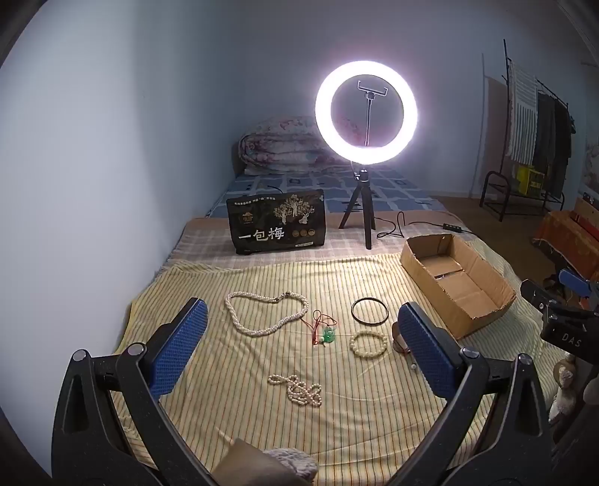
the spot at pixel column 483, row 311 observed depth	0.35 meters
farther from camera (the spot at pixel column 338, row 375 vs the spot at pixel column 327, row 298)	the spot at pixel column 327, row 298
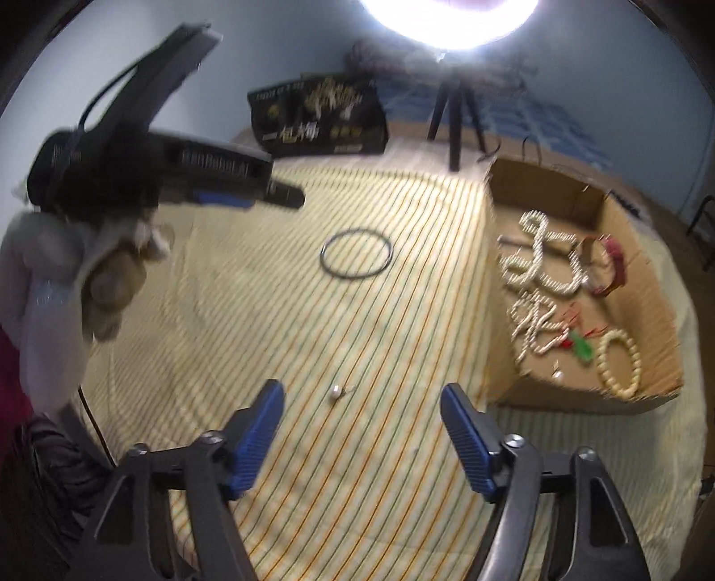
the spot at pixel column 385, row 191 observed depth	0.32 meters
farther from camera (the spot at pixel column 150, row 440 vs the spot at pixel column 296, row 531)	the spot at pixel column 150, row 440
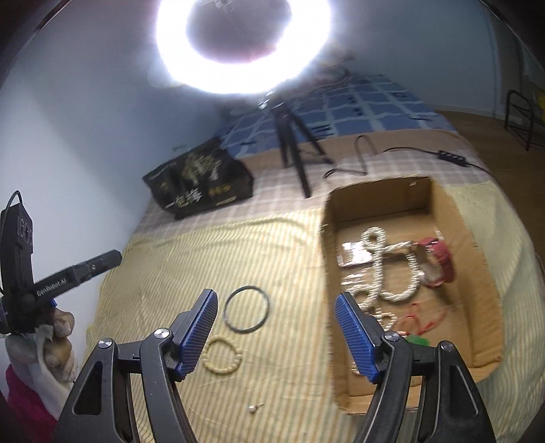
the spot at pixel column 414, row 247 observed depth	0.22 meters
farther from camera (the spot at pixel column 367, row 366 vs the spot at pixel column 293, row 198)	the spot at pixel column 293, row 198
